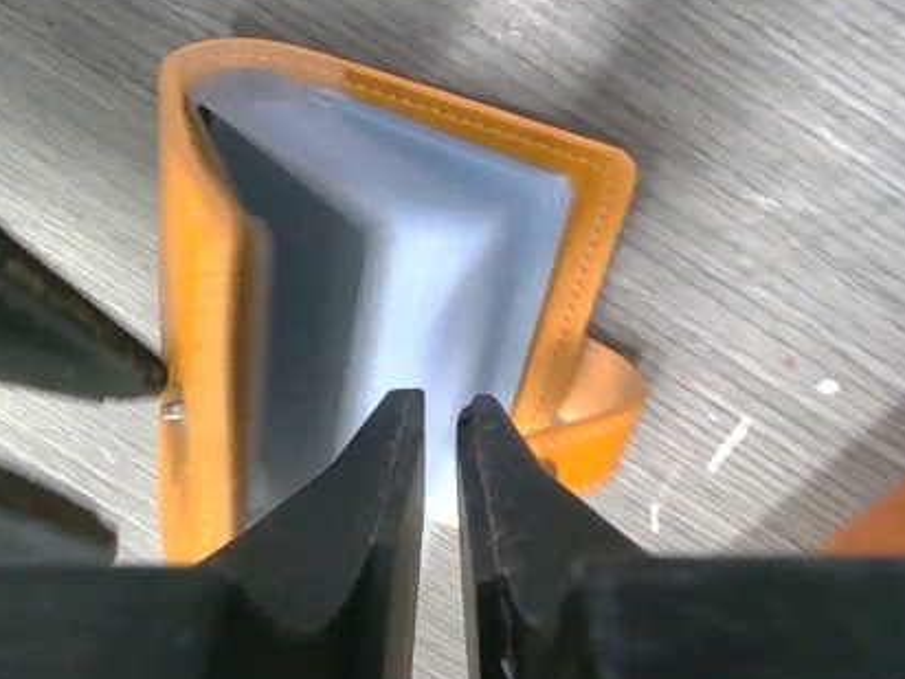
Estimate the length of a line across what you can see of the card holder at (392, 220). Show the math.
Real span ~ 8.2 cm
Opposite edges: (161, 301), (594, 301)
Apparent span = 594 - 161 = 433 px
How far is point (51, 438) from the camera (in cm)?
25.4
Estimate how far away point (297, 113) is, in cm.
16.9
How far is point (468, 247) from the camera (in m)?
0.163
